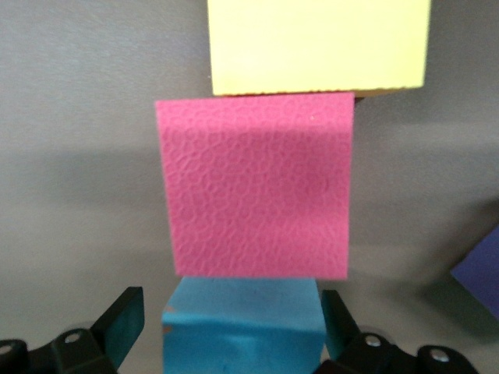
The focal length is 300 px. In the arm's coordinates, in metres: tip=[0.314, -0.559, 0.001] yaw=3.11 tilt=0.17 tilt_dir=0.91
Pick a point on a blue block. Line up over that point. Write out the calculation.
Blue block: at (242, 327)
Where the gripper would land: (235, 295)
Offset right in the picture ≈ 0.012 m
Offset up in the picture ≈ 0.024 m, after correcting for the viewing angle (in raw pixels, the point is below the landing spot)
Picture right, in the arm's axes = (cos(yaw), sin(yaw)) = (cos(3.11), sin(3.11)) = (-1.000, 0.032)
Picture up, in the arm's axes = (-sin(yaw), cos(yaw)) = (-0.032, -1.000)
Move = offset right · picture right + offset up · picture up = 0.012 · (-1.000, 0.032) + 0.024 · (-0.032, -1.000) = (-0.013, -0.024) m
Goal = tip + move = (0.314, -0.559) + (-0.013, -0.024) = (0.301, -0.583) m
Distance to move = √((-0.013)² + (-0.024)²) = 0.027 m
Lined up already (within 0.02 m)? 0.027 ≥ 0.02, so no
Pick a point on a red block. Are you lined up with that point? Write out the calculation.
Red block: at (253, 187)
Where the gripper would land: (235, 295)
Offset right in the picture ≈ 0.018 m
Offset up in the picture ≈ 0.078 m
Picture right, in the arm's axes = (cos(yaw), sin(yaw)) = (cos(3.11), sin(3.11)) = (-1.000, 0.032)
Picture up, in the arm's axes = (-sin(yaw), cos(yaw)) = (-0.032, -1.000)
Move = offset right · picture right + offset up · picture up = 0.018 · (-1.000, 0.032) + 0.078 · (-0.032, -1.000) = (-0.020, -0.077) m
Goal = tip + move = (0.314, -0.559) + (-0.020, -0.077) = (0.294, -0.636) m
Distance to move = √((-0.020)² + (-0.077)²) = 0.080 m
Lined up (within 0.02 m)? 0.080 ≥ 0.02, so no
